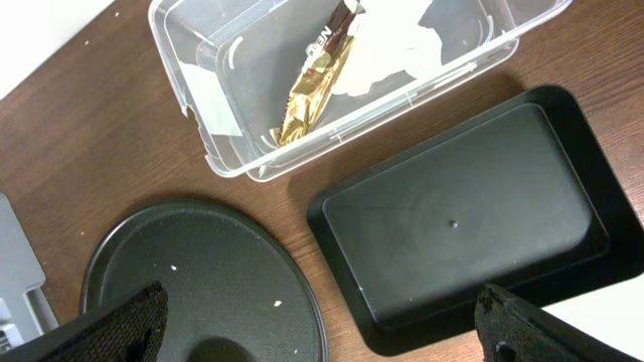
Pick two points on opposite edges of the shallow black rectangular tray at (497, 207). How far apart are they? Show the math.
Physical size ~ 27.4 cm
Edges: (344, 296), (610, 169)
Size in pixels = sqrt((610 - 344)**2 + (296 - 169)**2) = 295 px
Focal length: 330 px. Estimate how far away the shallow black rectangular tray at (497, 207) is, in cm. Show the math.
Distance = focal length * physical size / size in pixels = 330 * 27.4 / 295 = 30.7 cm
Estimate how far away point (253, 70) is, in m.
0.390
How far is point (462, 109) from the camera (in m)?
0.338
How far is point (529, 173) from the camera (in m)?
0.325
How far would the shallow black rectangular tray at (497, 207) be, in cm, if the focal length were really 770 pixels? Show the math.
Distance = focal length * physical size / size in pixels = 770 * 27.4 / 295 = 71.5 cm
